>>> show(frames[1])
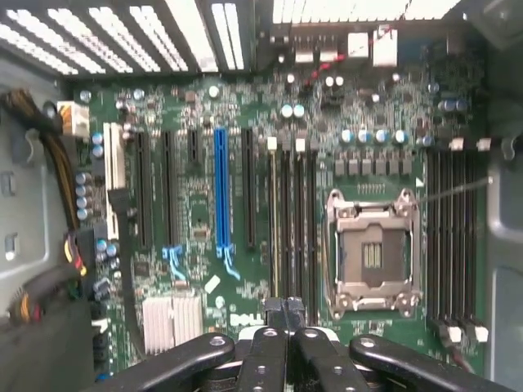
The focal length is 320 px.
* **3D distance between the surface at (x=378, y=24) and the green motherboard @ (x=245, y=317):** 24cm.
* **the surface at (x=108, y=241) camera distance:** 25cm.
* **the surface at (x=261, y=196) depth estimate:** 25cm.
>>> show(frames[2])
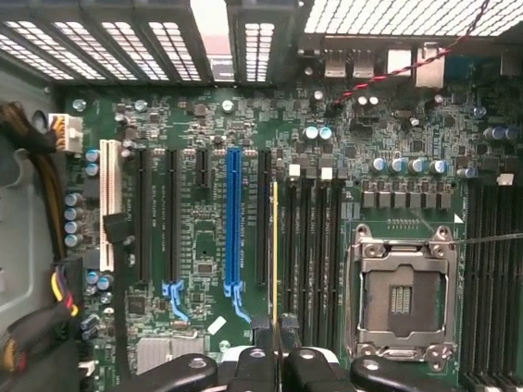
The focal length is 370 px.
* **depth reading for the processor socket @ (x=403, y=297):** 25cm.
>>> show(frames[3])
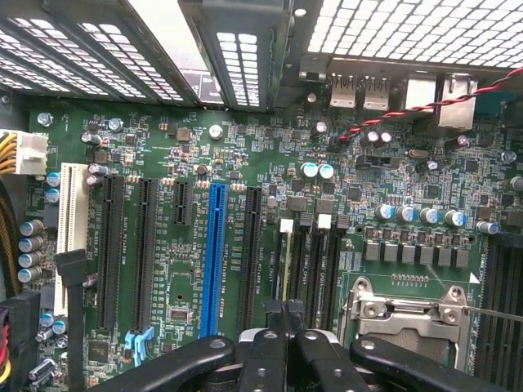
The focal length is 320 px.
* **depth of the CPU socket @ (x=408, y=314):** 19cm.
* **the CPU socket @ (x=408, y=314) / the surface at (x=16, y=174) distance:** 24cm.
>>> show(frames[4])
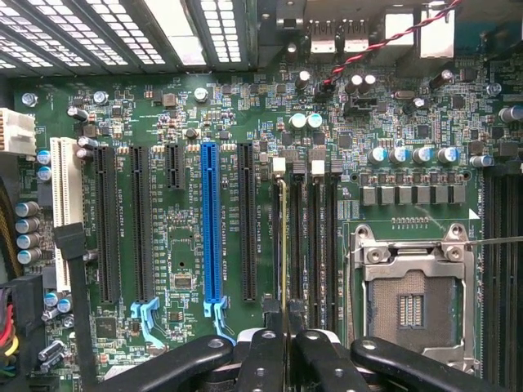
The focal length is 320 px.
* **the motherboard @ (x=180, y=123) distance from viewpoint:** 19cm.
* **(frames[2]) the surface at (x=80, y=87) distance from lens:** 24cm.
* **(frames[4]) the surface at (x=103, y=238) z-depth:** 18cm.
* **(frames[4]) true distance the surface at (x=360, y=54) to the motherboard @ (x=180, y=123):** 10cm.
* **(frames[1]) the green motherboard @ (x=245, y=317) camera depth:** 26cm.
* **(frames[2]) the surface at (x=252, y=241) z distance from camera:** 25cm.
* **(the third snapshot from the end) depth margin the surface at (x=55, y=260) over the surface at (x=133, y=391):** 16cm.
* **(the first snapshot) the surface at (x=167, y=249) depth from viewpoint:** 25cm.
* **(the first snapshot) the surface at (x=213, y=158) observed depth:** 25cm.
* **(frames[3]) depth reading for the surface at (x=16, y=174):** 18cm.
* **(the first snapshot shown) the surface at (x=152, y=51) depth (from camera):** 21cm.
